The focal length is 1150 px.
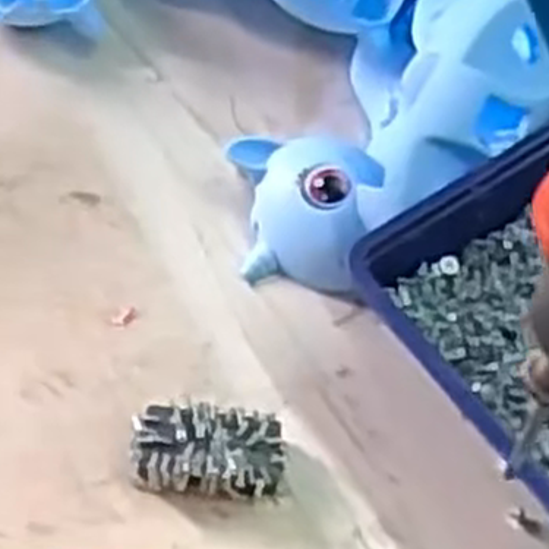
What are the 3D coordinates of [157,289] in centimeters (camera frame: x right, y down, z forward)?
(-4.8, 0.6, 46.9)

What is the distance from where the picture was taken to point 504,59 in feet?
1.448

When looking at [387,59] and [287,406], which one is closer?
[287,406]

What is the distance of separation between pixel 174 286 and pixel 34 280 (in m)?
0.058

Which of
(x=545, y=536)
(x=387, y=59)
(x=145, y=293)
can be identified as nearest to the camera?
(x=545, y=536)

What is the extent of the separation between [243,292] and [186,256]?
29 mm

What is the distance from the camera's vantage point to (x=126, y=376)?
17.29 inches

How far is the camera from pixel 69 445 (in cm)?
42.8

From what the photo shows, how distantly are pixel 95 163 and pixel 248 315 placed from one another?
0.340 feet

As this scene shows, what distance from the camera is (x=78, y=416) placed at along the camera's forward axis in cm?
43.3

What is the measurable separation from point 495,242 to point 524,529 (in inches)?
4.12

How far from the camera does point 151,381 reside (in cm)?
43.8

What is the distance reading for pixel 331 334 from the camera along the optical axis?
0.463 m

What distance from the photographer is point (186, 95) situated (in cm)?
54.2

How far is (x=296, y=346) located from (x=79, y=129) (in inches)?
5.83

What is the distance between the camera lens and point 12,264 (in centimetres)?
47.3

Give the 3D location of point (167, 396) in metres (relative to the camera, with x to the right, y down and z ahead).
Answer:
(-0.040, 0.046, 0.434)

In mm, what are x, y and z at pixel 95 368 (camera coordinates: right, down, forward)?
(-69, 36, 442)

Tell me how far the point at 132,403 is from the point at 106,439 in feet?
0.056

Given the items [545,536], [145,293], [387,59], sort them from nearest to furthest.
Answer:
[545,536] < [145,293] < [387,59]

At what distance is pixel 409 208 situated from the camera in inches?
17.06

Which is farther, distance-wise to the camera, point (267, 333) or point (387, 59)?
point (387, 59)
